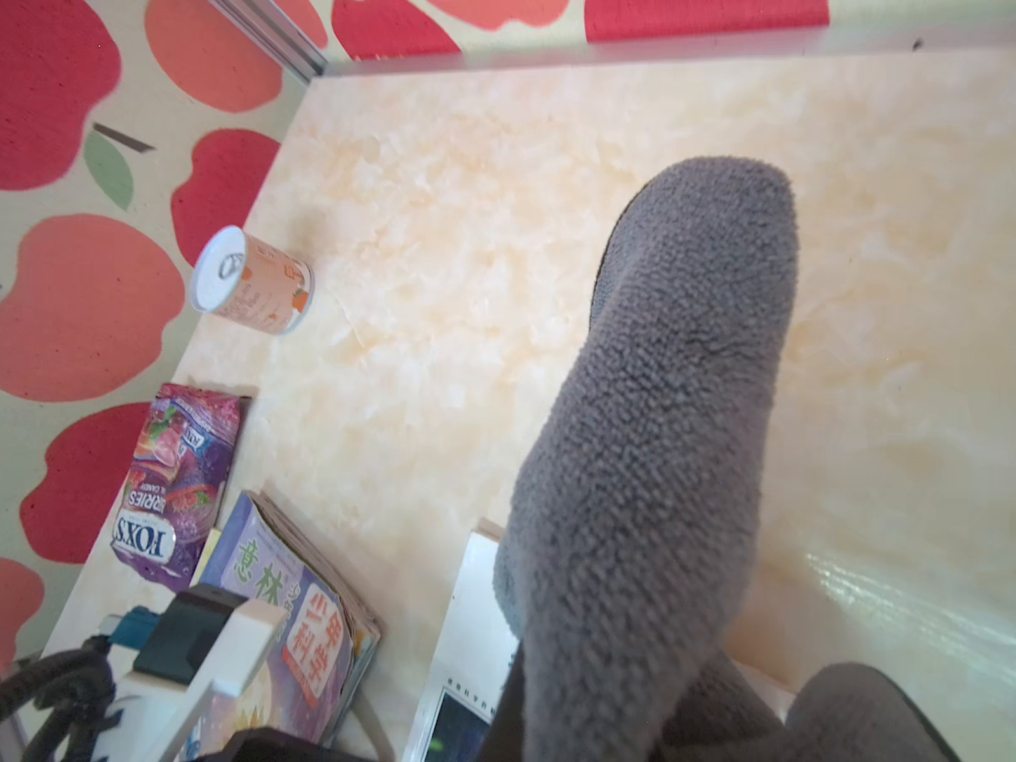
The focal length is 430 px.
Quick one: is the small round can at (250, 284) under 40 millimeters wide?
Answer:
No.
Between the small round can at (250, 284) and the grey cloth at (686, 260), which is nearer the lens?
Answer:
grey cloth
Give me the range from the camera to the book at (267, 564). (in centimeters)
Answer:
32.3
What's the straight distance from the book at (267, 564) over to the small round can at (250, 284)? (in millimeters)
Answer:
214
